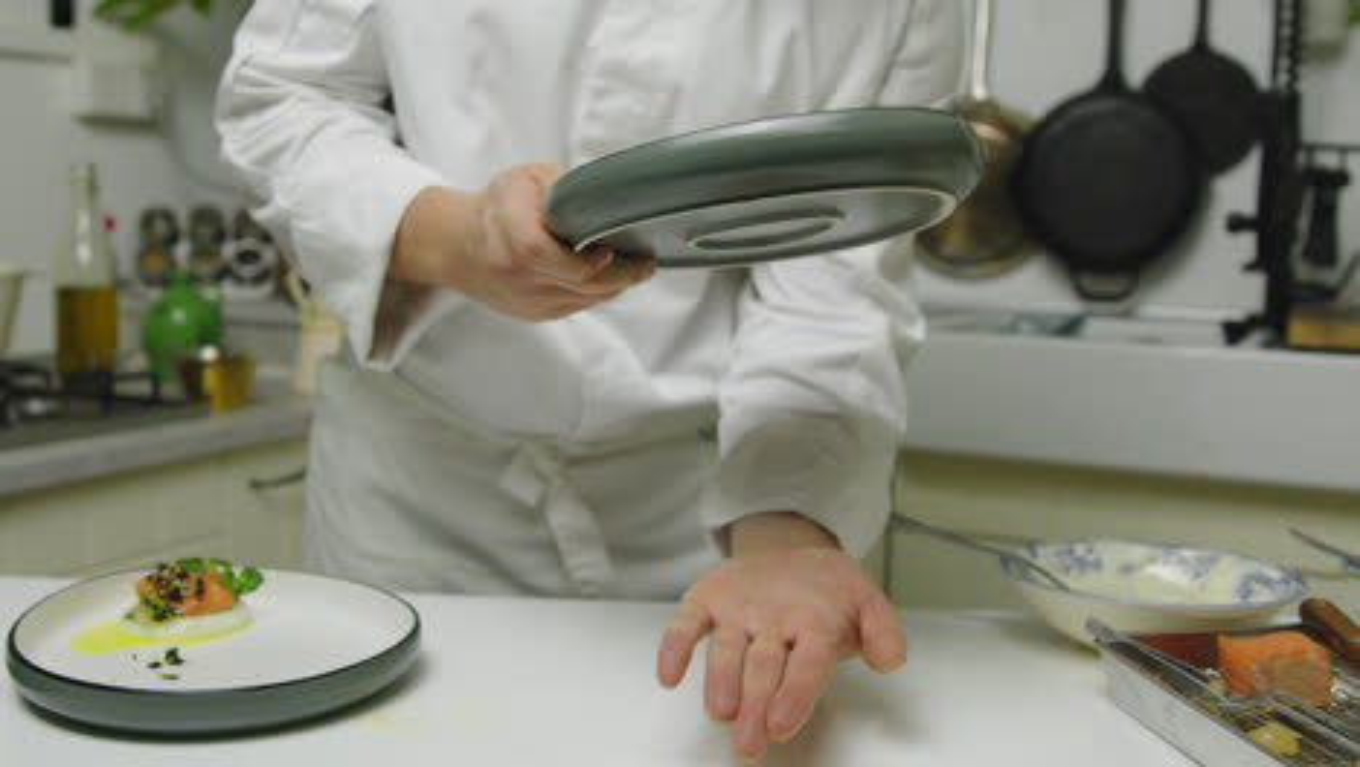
Operator: If you stretched a string from the blue floral pattern bowl near (x=1152, y=588) straight to the apron waist tie near (x=562, y=515), how long would it be?
Robot: About 46 cm
Operator: How far from the camera would you say the blue floral pattern bowl near (x=1152, y=588) is?
Robot: About 129 cm
Operator: What's the depth to the apron waist tie near (x=562, y=515)?
Robot: About 142 cm
Operator: Work out how far the kitchen utensil near (x=768, y=190) is from the camera's viewpoint.
Robot: About 97 cm
